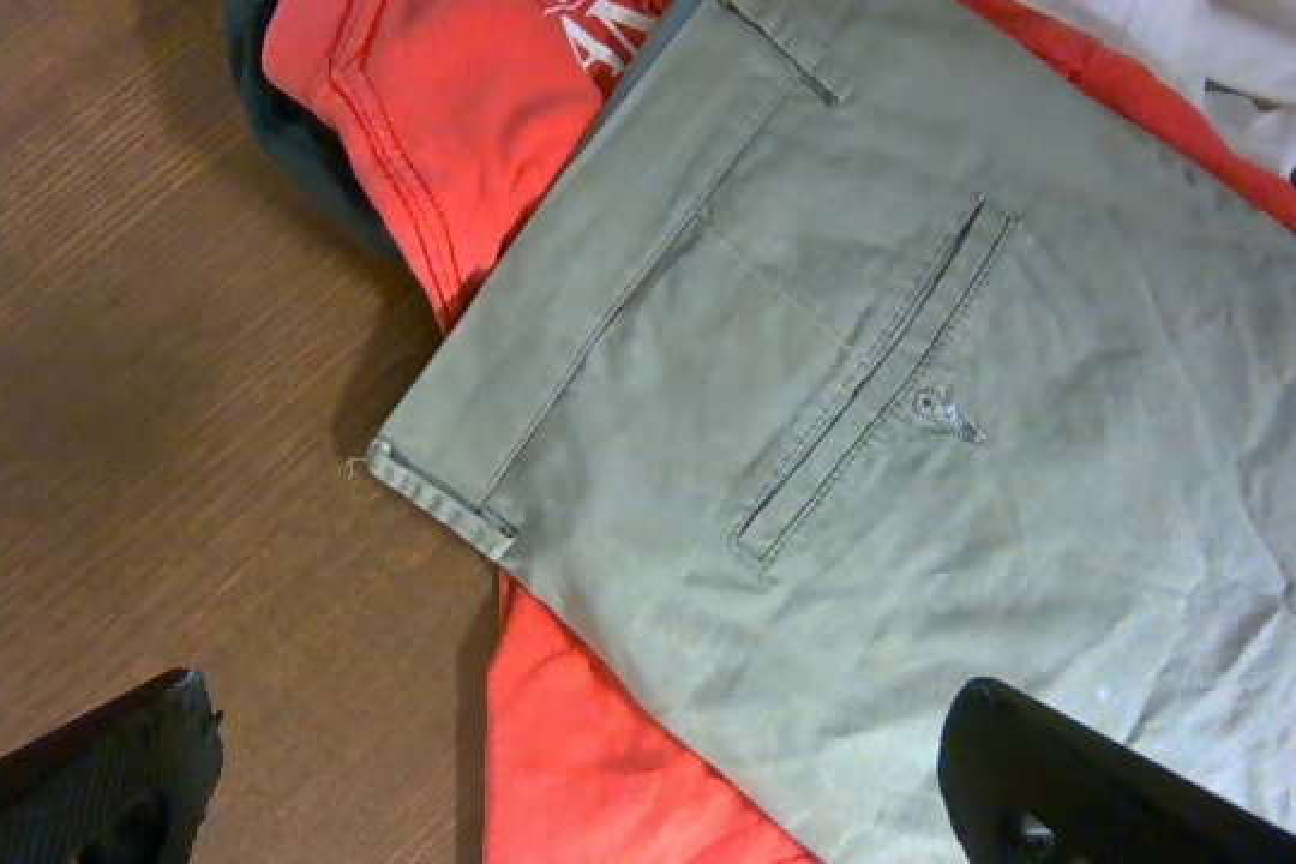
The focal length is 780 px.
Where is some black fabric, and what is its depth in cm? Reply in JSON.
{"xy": [301, 142], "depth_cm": 21.3}
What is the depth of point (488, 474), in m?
0.232
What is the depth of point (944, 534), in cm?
24.0
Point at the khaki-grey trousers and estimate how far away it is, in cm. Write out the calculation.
Pixel: (877, 411)
Edges: (753, 799), (1201, 172)
Apparent span = sqrt((1201 - 753)**2 + (799 - 172)**2) = 771 px
Actual span ~ 25.2 cm
Distance from the camera = focal length * actual span / apparent span = 780 * 25.2 / 771 = 25.5 cm
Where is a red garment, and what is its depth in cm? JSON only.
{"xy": [445, 82], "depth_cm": 21.2}
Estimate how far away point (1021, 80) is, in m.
0.250
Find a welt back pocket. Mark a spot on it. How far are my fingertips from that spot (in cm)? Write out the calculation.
Where the fingertips would meet: pixel (577, 715), depth ~ 9.5 cm
Welt back pocket: pixel (834, 435), depth ~ 23.7 cm
Ahead = object depth - fingertip depth = 23.7 - 9.5 = 14.2 cm
Right of the fingertips ~ 7.8 cm
Down from the fingertips ~ -3.3 cm
Straight-line distance = sqrt(ahead**2 + right**2 + down**2) = sqrt(14.2**2 + 7.8**2 + (-3.3)**2) = 16.5 cm
